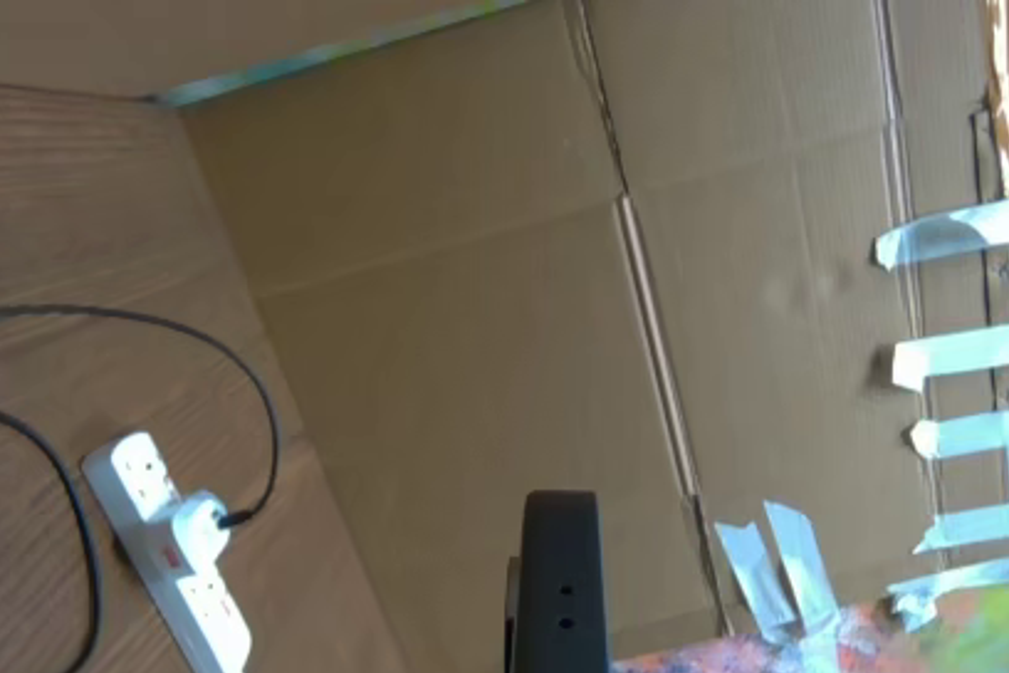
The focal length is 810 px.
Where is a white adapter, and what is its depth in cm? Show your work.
Position in the image: (164, 523)
Edge pixels: (143, 578), (225, 532)
Apparent size = √((225 - 143)² + (578 - 532)²) = 94 px
Physical size ≈ 6.6 cm
Depth = focal length × physical size / apparent size = 810 × 6.6 / 94 = 56.9 cm
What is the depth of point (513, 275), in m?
0.918
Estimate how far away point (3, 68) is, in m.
0.549
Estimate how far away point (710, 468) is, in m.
1.006
